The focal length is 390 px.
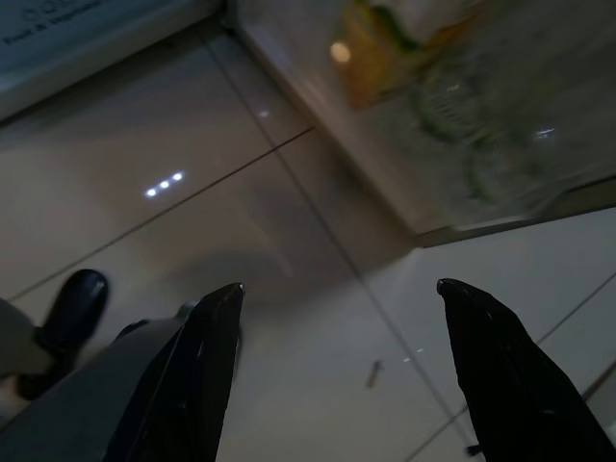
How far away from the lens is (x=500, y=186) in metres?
0.316

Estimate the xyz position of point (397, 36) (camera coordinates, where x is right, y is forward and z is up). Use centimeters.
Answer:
(6.7, 28.6, 13.9)

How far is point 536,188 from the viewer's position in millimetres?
298

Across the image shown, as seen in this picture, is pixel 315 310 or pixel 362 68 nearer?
pixel 362 68

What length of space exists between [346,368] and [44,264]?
1.651ft

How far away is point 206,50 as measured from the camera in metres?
0.663

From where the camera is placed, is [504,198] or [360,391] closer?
[504,198]

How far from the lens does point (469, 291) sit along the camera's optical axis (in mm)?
101

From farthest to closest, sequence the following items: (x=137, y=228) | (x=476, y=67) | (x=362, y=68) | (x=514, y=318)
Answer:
(x=137, y=228), (x=362, y=68), (x=476, y=67), (x=514, y=318)

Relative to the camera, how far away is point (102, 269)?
60.5 cm

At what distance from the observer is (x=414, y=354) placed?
0.687 metres

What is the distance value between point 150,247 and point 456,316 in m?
0.596

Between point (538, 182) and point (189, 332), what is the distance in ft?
0.964

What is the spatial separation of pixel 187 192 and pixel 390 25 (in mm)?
450

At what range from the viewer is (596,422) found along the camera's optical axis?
0.213 feet

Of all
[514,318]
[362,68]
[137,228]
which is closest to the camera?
[514,318]

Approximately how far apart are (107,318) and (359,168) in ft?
1.550

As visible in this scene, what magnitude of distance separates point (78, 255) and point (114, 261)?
0.170 feet

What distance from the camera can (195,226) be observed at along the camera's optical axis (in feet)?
2.104

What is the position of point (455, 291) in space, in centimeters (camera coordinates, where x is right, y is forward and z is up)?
(4.0, 10.6, -1.8)

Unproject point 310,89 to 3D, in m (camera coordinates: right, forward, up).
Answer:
(0.006, 0.639, 0.222)

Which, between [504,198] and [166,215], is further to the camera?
[166,215]

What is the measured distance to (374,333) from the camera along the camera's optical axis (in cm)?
67.8
